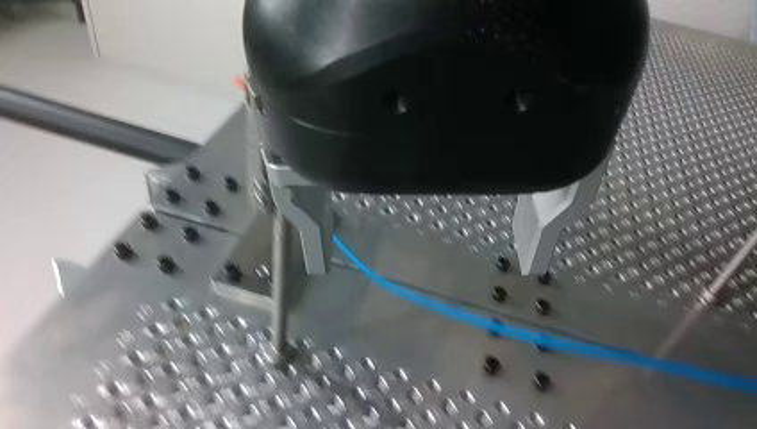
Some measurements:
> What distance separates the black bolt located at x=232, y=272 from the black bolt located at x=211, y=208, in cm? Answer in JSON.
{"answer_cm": 7.0}
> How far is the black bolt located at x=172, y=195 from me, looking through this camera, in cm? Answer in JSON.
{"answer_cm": 39.1}
